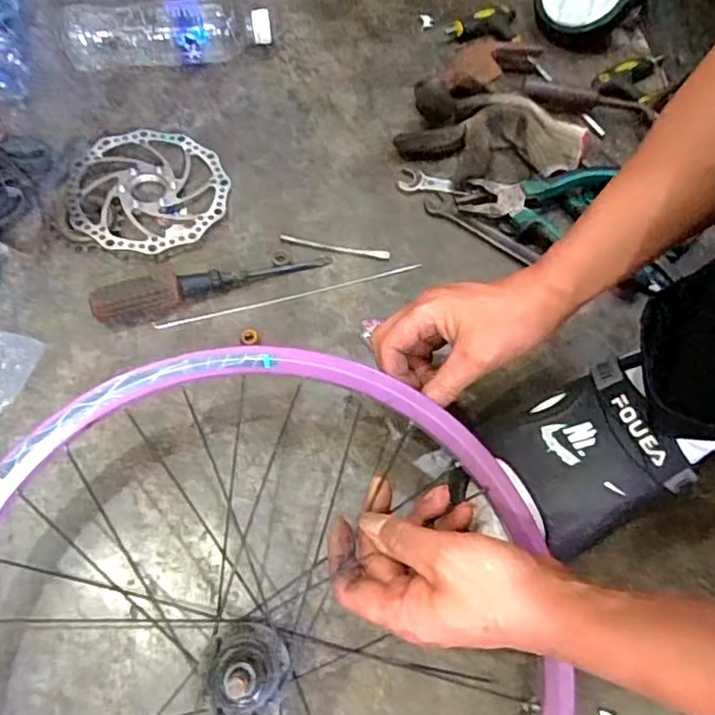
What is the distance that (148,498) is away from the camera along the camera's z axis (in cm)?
48.1

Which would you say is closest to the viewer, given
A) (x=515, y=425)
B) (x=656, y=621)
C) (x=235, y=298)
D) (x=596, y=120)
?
(x=656, y=621)

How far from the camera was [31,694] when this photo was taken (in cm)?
42.2

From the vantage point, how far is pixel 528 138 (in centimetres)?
60.2

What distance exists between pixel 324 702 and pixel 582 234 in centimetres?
37.0

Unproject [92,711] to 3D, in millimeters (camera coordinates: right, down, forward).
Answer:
(-185, 247, 420)

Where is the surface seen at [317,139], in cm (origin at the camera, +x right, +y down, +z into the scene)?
(-4.2, -22.9, 63.4)

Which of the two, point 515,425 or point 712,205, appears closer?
point 712,205

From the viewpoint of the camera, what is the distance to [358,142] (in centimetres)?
63.9

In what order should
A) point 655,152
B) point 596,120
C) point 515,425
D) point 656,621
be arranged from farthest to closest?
point 596,120
point 515,425
point 655,152
point 656,621

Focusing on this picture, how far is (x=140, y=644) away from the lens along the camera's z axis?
439mm

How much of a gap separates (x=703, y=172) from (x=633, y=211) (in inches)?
1.64

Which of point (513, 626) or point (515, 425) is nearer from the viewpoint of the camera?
point (513, 626)

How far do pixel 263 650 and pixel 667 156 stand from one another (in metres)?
0.372

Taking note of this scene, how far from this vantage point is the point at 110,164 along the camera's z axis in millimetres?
594

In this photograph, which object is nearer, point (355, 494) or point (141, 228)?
point (355, 494)

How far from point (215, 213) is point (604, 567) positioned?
46.2 centimetres

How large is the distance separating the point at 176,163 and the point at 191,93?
0.344ft

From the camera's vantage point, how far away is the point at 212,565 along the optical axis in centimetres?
46.5

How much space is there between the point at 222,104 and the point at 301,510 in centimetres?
44.0

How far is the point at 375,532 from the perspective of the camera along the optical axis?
0.382m

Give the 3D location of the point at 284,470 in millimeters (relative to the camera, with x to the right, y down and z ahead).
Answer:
(-60, 92, 494)

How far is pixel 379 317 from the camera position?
1.828ft
